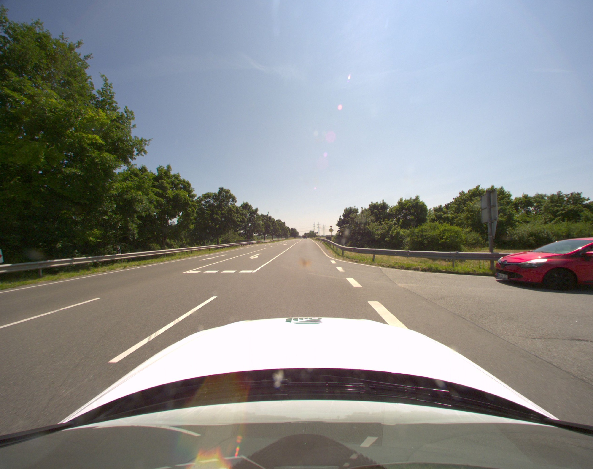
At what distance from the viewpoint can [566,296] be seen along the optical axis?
531cm

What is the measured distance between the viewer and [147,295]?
19.5ft

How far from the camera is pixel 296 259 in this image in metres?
14.8

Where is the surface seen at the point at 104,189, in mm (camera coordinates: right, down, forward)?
(-9572, -2118, 10823)

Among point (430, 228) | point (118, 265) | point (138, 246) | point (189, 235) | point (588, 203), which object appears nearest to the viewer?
point (118, 265)

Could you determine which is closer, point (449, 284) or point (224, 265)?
point (449, 284)

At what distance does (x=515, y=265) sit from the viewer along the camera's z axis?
21.5ft

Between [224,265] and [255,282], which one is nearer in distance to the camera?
[255,282]

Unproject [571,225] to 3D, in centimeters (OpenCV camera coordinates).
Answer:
(3582, -97, 2938)

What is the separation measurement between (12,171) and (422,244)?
113 ft

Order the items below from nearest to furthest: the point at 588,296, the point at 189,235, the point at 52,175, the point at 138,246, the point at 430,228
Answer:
1. the point at 588,296
2. the point at 52,175
3. the point at 138,246
4. the point at 430,228
5. the point at 189,235

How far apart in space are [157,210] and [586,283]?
813 inches

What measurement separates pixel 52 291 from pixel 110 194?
704cm

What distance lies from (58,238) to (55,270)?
5.37 ft

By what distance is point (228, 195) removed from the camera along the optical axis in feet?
114

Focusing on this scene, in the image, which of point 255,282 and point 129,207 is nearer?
point 255,282

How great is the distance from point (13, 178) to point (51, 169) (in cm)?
463

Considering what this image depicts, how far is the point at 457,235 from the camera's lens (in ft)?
86.2

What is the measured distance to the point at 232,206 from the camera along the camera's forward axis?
34.5m

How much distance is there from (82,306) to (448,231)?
3235 centimetres

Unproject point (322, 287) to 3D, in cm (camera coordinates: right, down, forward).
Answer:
(63, 158, 652)

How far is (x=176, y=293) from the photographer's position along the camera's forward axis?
241 inches

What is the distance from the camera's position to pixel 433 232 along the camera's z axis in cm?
2693
